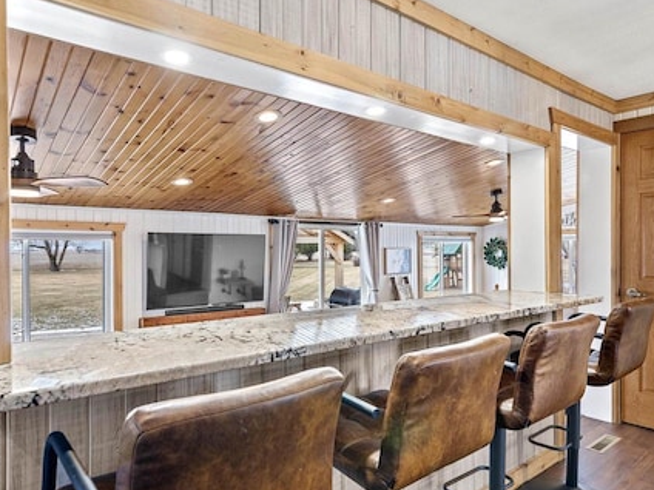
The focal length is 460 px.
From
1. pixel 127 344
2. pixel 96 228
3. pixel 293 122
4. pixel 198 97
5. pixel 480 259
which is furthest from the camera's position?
pixel 480 259

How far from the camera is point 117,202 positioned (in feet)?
16.8

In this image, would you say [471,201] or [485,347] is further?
[471,201]

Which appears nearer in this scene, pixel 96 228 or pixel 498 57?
pixel 498 57

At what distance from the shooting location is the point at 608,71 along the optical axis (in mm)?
2893

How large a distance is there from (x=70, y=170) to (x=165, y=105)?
175 centimetres

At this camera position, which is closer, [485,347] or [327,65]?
[485,347]

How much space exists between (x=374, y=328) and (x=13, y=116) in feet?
7.07

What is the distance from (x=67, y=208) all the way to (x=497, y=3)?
193 inches

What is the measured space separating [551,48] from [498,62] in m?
0.32

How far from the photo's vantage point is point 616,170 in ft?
11.3

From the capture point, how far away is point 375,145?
3.24 m

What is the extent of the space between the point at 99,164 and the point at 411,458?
3.14 meters

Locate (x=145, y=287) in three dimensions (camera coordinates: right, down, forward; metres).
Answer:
(-2.30, 0.54, 5.64)

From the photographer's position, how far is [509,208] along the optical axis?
2899 mm

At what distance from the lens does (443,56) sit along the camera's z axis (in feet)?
7.02

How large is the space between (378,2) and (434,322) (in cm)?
126

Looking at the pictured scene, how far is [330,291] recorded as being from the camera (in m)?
7.89

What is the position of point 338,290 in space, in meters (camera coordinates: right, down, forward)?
(0.17, 0.73, 7.30)

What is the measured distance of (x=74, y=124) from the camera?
251cm

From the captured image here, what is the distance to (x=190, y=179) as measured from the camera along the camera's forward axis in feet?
13.4

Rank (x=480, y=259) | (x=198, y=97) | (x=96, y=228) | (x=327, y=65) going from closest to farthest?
1. (x=327, y=65)
2. (x=198, y=97)
3. (x=96, y=228)
4. (x=480, y=259)

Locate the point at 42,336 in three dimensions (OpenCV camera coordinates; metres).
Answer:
(-3.37, 1.09, 5.17)
